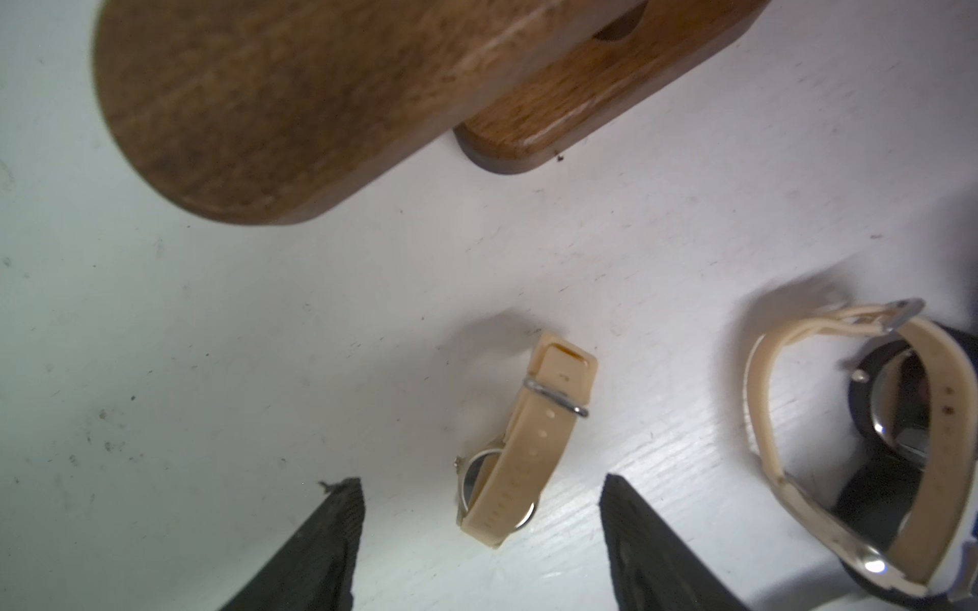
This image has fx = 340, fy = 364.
What's the straight-line gap from fingertip to the beige watch @ [514, 465]?
1.1 centimetres
